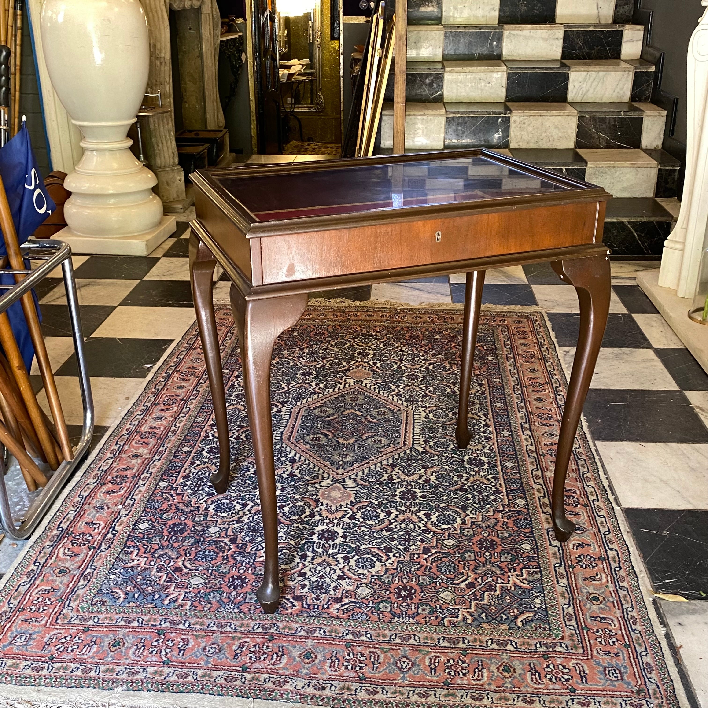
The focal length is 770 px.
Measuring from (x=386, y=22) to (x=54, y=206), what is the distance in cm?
305

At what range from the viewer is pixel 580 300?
1.69 m

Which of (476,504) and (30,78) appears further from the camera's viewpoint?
(30,78)

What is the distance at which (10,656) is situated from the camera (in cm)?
153

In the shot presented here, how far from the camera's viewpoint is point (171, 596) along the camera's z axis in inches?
66.4

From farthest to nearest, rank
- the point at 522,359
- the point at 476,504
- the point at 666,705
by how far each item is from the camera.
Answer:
the point at 522,359
the point at 476,504
the point at 666,705

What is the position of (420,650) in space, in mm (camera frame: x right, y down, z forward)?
(133, 591, 1536)

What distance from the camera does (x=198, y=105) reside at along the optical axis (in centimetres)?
616

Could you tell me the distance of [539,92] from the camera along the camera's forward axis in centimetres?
445

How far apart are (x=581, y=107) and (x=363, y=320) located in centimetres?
215

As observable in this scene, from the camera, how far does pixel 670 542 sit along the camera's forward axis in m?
1.86

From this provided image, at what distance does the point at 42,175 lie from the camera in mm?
4785

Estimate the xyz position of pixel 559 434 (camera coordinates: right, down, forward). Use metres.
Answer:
(0.54, 0.21, 2.02)

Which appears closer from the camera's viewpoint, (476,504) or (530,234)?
(530,234)

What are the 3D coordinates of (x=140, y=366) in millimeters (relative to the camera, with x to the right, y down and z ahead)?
(-772, 44, 2781)

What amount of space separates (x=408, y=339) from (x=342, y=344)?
26cm

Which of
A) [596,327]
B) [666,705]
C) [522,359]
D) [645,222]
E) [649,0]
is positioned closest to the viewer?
[666,705]

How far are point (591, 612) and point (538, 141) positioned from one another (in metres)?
3.23

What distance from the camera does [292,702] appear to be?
1426 millimetres

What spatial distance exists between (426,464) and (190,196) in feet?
11.2

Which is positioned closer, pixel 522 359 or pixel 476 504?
pixel 476 504

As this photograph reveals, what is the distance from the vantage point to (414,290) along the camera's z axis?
3508mm

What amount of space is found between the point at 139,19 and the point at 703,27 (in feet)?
8.30
